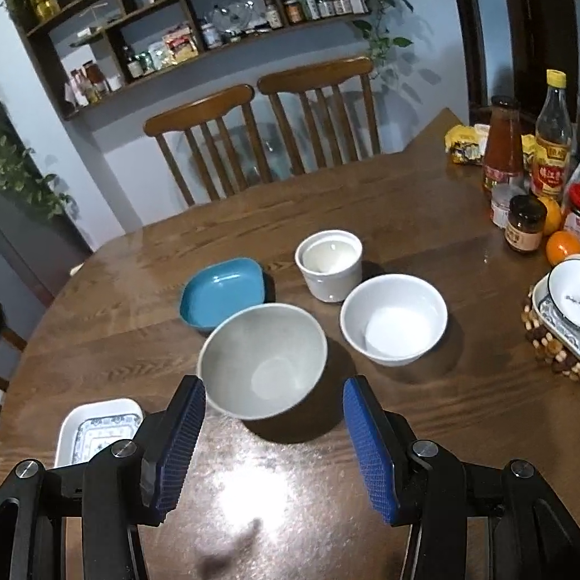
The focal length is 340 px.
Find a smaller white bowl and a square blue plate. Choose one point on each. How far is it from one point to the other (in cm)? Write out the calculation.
Smaller white bowl: pixel (393, 319), depth ≈ 39.2 cm
Square blue plate: pixel (223, 291), depth ≈ 50.9 cm
Offset in the image plane ≈ 22.1 cm
Depth offset = 50.9 - 39.2 = 11.7 cm
Straight-line distance = √(offset in the image plane² + depth offset²) = √(22.1² + 11.7²) = 25.0 cm
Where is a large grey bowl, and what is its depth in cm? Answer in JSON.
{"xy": [263, 359], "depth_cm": 39.9}
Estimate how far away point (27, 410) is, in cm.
46.1
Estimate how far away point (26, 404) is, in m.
0.472
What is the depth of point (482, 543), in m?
0.200
